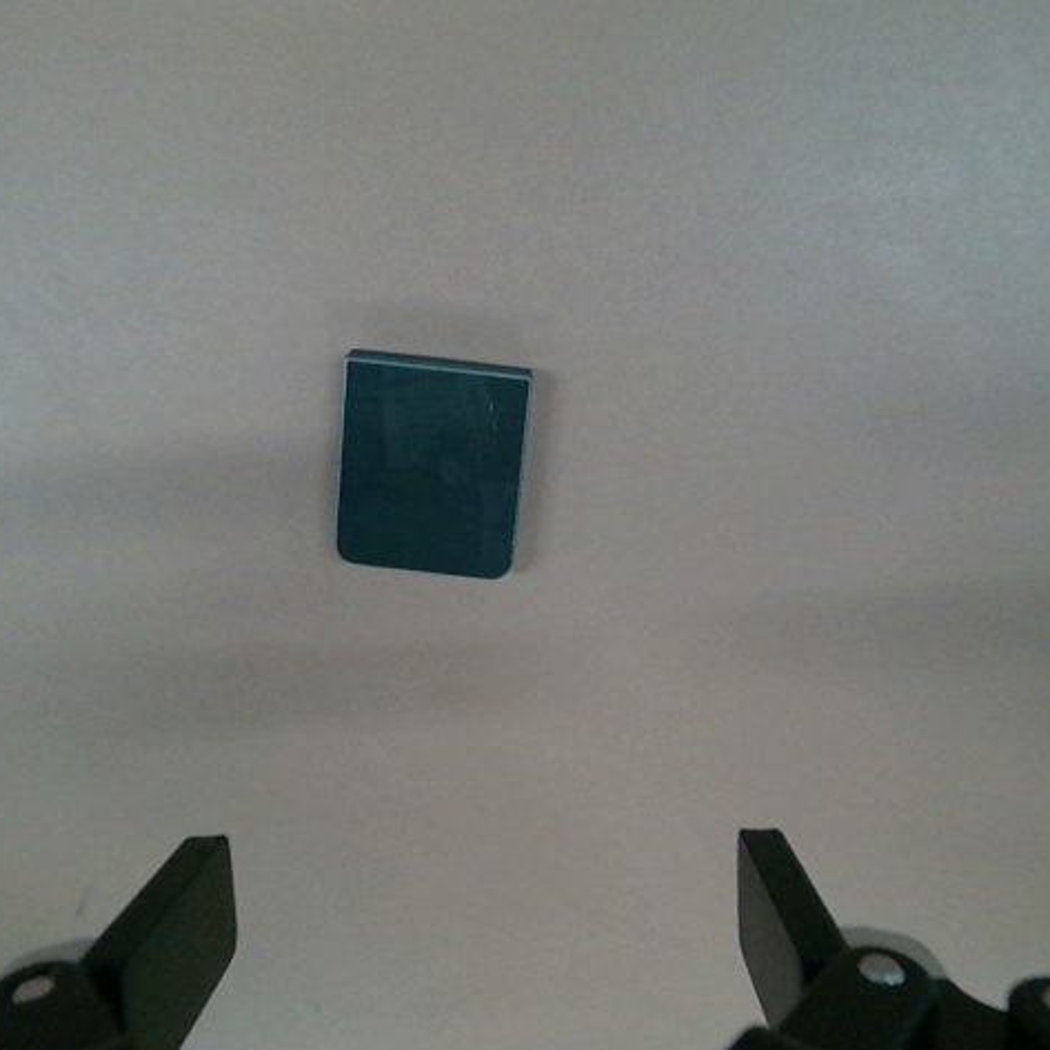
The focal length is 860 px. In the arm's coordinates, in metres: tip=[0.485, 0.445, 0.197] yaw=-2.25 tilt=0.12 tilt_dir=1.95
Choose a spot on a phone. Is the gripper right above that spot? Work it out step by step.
Phone: at (433, 467)
Where the gripper would land: (538, 574)
Gap right in the picture ≈ -0.040 m
Gap up in the picture ≈ 0.048 m
Picture right, in the arm's axes = (cos(yaw), sin(yaw)) = (cos(-2.25), sin(-2.25)) = (-0.628, -0.778)
Picture up, in the arm's axes = (-sin(yaw), cos(yaw)) = (0.778, -0.628)
Move = gap right × picture right + gap up × picture up = -0.040 × (-0.628, -0.778) + 0.048 × (0.778, -0.628) = (0.062, 0.001) m
Goal = tip + move = (0.485, 0.445) + (0.062, 0.001) = (0.547, 0.446) m
Distance to move = √(0.062² + 0.001²) = 0.062 m
Lined up (within 0.02 m)? 0.062 ≥ 0.02, so no
